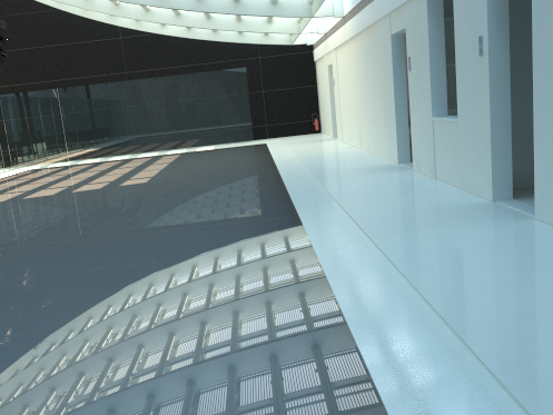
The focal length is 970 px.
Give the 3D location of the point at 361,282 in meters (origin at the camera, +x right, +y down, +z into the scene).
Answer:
(0.66, 0.57, 7.59)

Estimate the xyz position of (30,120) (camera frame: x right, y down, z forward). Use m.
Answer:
(-9.21, -3.13, 37.90)

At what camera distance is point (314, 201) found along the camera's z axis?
1398cm

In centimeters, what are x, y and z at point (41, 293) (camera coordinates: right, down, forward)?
(-211, 76, 873)

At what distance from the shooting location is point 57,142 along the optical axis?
125ft

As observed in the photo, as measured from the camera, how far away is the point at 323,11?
1047 inches

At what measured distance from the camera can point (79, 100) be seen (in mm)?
37887

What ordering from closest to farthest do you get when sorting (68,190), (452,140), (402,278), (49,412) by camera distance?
1. (49,412)
2. (402,278)
3. (452,140)
4. (68,190)

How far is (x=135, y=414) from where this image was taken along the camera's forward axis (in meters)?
4.73

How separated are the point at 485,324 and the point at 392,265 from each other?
2443 millimetres

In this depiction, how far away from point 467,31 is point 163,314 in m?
6.64

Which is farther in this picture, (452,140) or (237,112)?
(237,112)

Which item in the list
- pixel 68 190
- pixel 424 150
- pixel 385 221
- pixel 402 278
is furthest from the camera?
pixel 68 190

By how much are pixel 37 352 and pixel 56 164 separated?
32.1 m

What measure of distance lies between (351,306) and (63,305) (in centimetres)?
259

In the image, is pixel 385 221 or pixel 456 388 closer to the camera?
pixel 456 388

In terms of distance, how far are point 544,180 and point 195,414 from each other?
226 inches

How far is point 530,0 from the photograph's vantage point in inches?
488

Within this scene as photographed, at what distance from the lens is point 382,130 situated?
2124 centimetres

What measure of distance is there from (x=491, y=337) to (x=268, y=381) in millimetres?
1270

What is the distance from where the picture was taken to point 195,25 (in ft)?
107

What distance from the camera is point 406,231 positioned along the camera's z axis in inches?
387

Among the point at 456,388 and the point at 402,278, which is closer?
the point at 456,388
